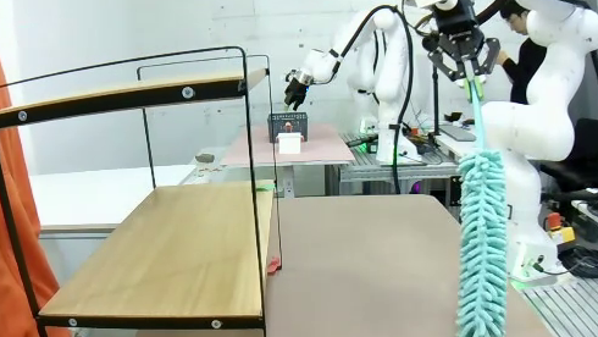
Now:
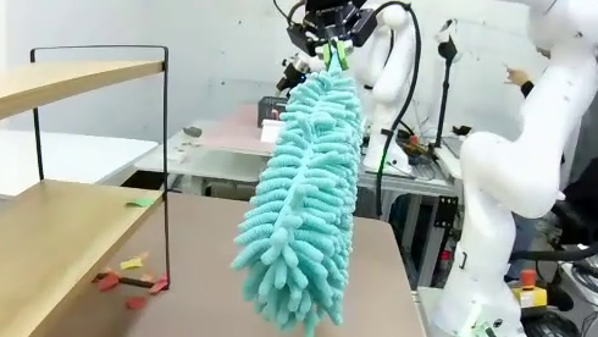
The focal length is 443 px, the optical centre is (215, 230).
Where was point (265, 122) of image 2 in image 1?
[281, 136]
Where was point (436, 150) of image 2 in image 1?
[436, 138]
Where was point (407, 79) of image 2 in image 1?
[404, 76]
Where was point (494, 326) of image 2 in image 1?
[539, 261]
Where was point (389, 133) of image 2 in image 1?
[397, 127]
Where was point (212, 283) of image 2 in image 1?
[315, 259]
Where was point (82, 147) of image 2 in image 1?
[124, 177]
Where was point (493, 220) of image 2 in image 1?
[523, 172]
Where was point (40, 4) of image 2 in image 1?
[46, 52]
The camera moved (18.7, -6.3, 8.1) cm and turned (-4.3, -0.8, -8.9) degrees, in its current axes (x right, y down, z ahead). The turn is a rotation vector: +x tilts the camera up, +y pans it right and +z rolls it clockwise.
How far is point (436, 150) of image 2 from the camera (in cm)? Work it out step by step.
Same point in image 1: (436, 138)
Lens distortion: too large to triangulate
Depth by eye ≈ 199.4 cm
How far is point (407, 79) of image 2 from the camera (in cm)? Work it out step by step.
Same point in image 1: (404, 76)
Lens distortion: too large to triangulate
Depth by eye ≈ 162.6 cm
